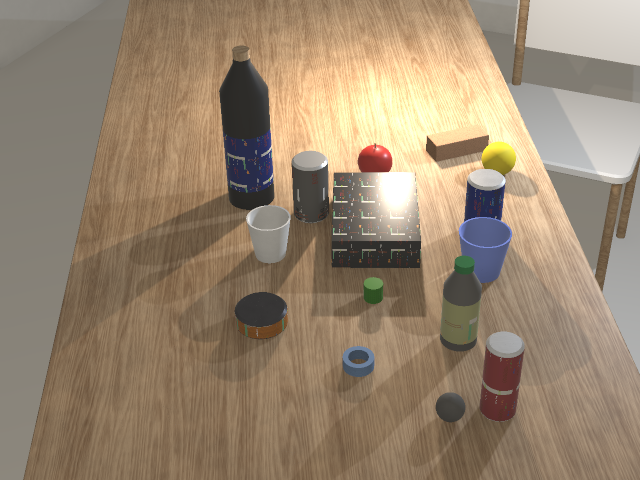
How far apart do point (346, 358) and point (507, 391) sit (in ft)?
0.85

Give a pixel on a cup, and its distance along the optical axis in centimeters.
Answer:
(485,236), 173.6 centimeters

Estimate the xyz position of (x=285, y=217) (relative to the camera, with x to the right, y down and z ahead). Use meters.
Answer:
(-0.061, -0.040, 1.765)

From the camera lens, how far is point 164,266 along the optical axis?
1.77 m

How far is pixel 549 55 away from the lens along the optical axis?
13.731ft

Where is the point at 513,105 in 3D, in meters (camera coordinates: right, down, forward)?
(0.426, -0.296, 2.208)

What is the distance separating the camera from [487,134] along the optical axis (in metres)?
2.04

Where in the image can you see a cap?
[373, 290]

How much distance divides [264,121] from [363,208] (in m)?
0.24

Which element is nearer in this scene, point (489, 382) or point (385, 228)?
point (489, 382)

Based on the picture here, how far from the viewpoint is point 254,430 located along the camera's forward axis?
4.760 feet

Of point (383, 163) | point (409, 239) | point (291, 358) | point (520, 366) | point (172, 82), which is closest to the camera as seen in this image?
point (520, 366)

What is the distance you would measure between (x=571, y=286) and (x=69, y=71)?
2967 mm

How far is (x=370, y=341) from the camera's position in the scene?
1599 mm

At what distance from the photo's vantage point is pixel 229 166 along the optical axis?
1.86 m

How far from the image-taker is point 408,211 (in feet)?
5.86

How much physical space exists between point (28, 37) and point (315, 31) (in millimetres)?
2183

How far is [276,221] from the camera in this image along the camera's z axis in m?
1.78

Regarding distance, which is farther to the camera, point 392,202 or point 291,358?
point 392,202
